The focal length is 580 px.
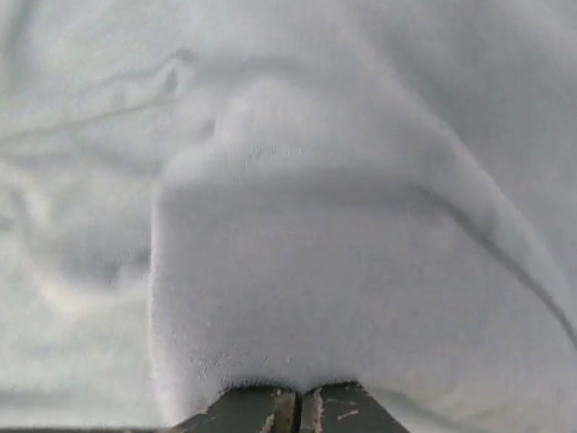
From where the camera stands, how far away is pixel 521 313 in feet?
0.584

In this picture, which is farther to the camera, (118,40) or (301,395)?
(118,40)

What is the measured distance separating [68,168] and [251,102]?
0.065 metres

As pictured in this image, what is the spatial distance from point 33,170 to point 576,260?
17.7 cm

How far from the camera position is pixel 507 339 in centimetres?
17.8

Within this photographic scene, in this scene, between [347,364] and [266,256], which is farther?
[266,256]

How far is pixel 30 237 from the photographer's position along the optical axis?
0.196 metres

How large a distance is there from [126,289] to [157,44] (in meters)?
0.080

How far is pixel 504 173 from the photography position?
0.575 feet

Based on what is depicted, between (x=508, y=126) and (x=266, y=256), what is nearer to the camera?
(x=266, y=256)

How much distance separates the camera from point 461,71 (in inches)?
6.52

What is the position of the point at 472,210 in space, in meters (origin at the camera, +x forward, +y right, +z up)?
(0.174, 0.057, 0.002)

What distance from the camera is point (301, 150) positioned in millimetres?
162

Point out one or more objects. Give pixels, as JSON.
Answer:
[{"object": "cloth", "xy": [307, 292]}]

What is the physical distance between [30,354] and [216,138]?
0.117 m

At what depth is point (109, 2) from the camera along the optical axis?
17.4cm

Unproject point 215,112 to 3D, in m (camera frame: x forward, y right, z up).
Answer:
(0.172, -0.021, 0.030)

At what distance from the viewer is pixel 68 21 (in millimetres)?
179
